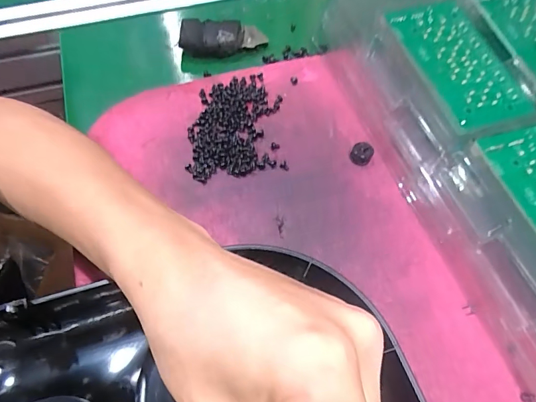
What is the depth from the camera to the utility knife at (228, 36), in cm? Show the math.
Edge pixels: (179, 37), (268, 41)
True span across the line of sight ≈ 7.4 cm
Apparent span = √((268 − 179)² + (41 − 37)²) = 89 px
Focal length ≈ 400 px
Distance = focal length × true span / apparent span = 400 × 7.4 / 89 = 33.3 cm
